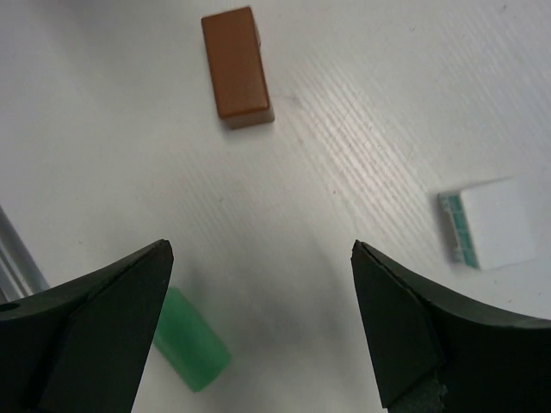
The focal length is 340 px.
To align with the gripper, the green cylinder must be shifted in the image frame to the right.
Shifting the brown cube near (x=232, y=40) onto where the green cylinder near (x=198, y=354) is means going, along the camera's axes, 0.8 in to the left, 6.9 in down and 0.3 in forward.
